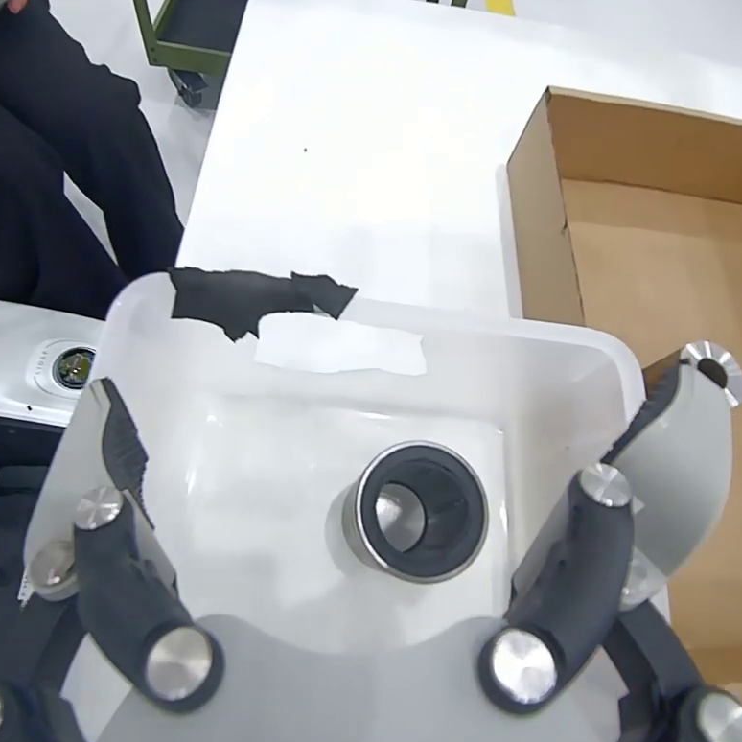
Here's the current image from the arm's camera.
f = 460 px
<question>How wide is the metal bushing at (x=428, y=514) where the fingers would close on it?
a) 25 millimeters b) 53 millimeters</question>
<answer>b</answer>
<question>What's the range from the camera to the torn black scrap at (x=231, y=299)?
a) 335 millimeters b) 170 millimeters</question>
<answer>b</answer>
